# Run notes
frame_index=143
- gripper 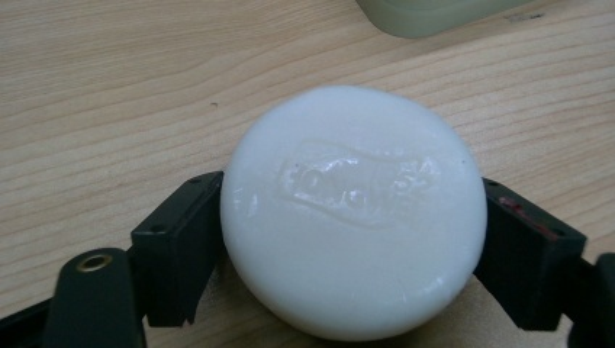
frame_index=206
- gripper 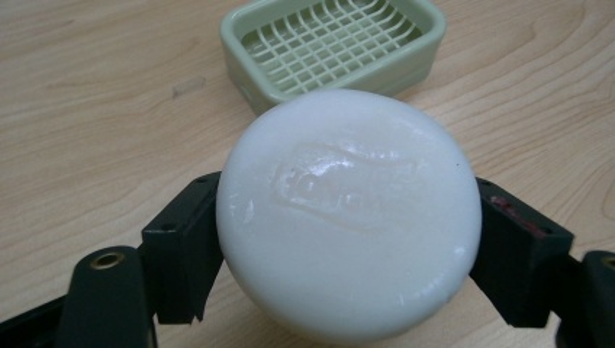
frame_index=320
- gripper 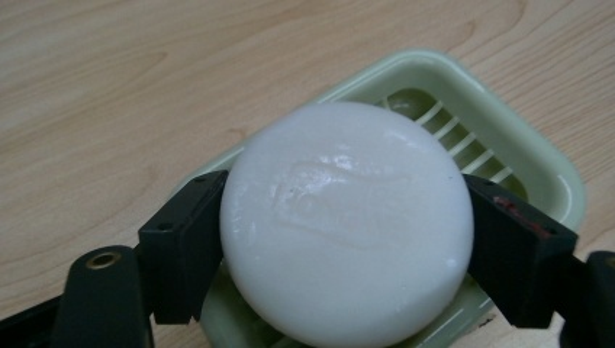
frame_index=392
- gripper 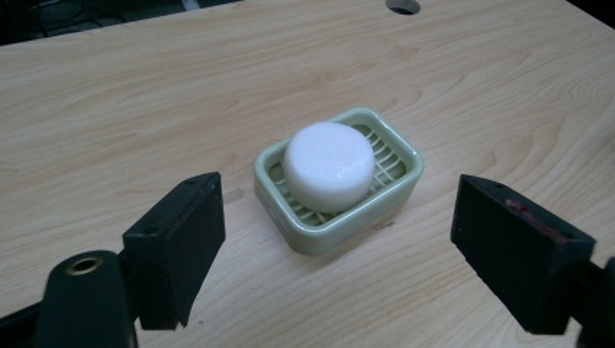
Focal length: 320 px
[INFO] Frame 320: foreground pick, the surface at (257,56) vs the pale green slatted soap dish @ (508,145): pale green slatted soap dish @ (508,145)
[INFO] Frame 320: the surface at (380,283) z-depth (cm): 6.3
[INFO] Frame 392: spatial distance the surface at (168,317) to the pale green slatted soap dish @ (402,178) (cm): 19.9
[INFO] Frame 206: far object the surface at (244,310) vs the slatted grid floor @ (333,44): slatted grid floor @ (333,44)
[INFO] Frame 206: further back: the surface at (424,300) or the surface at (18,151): surface at (18,151)
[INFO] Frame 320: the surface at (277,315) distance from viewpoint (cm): 6.4
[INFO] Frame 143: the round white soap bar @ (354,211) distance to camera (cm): 7.0
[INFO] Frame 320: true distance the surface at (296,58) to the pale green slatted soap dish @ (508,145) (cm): 10.4
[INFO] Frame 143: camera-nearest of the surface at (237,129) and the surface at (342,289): surface at (342,289)
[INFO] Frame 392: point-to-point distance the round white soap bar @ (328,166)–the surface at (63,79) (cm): 29.3
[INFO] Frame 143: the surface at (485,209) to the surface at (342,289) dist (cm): 3.9
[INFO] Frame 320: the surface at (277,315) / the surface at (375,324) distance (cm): 1.9
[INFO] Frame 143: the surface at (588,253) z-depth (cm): 9.9
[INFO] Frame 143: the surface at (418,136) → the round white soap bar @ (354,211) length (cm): 2.5
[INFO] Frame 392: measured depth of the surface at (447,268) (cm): 23.4
